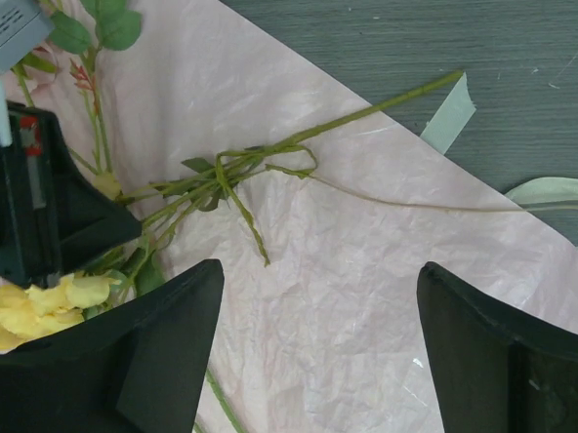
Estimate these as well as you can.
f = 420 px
> When you look at this photo, can you tell me which of the two, point column 464, row 428 or point column 414, row 394, is positioned farther away from the camera that took it?
point column 414, row 394
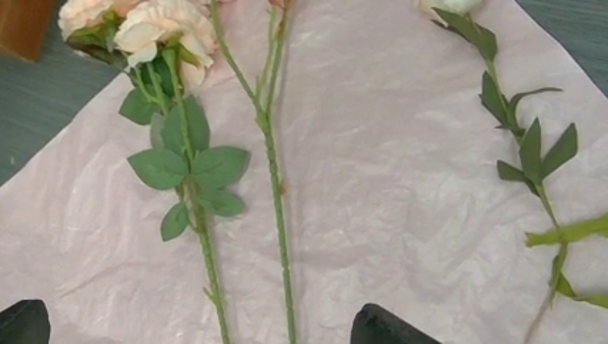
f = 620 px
> When you look at this photo, can you tell me which of the two, point column 477, row 324 or point column 277, row 62, is positioned farther away from the camera that took it?
point column 277, row 62
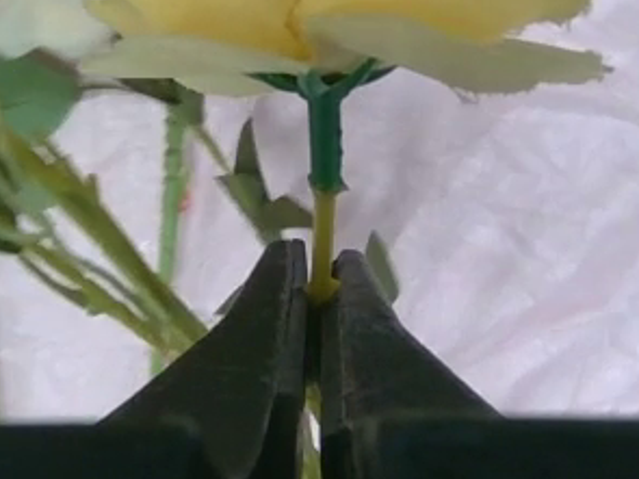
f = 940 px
> When you look at this photo, can you tell me which of the two, point column 68, row 343 or point column 14, row 228, is positioned farther away from the camera that took it?
point column 68, row 343
